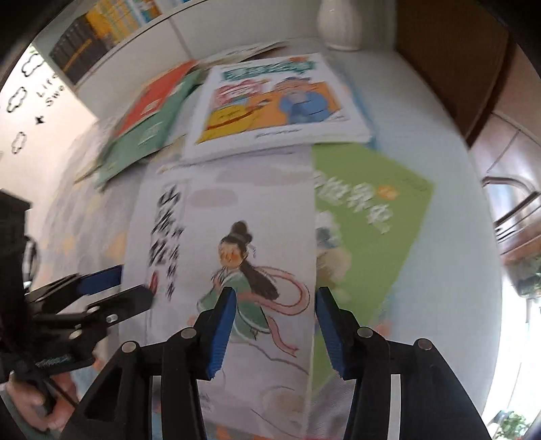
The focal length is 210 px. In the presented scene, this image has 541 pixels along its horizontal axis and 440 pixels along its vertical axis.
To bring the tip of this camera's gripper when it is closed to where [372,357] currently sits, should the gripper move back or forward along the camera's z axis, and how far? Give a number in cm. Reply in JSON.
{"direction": "back", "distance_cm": 6.8}

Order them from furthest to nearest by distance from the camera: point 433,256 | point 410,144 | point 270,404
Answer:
point 410,144, point 433,256, point 270,404

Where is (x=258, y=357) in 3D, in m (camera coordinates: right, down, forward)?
(-0.009, 0.076, 0.118)

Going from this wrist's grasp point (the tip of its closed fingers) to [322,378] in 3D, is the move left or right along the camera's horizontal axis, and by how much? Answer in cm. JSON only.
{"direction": "right", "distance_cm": 3.1}

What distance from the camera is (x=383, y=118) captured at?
0.178 metres

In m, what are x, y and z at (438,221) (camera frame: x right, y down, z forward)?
(0.139, -0.014, 0.134)

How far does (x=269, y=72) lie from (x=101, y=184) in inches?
11.41

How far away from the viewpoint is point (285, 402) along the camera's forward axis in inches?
4.17

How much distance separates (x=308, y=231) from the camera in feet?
0.453

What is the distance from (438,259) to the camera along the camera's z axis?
4.94 inches

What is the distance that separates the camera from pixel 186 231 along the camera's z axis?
158mm

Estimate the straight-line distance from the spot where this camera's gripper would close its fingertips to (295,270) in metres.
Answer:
0.021

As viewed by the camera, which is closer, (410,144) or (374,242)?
(374,242)

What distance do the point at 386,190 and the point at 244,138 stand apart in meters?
0.123

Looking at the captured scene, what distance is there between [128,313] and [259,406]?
10.9 cm

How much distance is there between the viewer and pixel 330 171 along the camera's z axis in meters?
0.149

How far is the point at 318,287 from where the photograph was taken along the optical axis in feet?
0.415

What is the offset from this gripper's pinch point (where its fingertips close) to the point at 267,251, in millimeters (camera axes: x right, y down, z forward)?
(-4, -28, 9)

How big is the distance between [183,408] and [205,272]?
0.355ft

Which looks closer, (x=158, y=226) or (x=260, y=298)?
(x=260, y=298)

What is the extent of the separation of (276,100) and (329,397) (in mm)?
258

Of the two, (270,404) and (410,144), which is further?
(410,144)

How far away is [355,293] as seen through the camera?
12.1 cm

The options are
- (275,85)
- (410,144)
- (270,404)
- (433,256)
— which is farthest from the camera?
(275,85)

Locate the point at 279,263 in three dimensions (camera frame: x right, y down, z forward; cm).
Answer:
(0.5, 1.6, 13.4)

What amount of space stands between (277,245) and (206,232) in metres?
0.056

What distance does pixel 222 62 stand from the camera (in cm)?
26.5
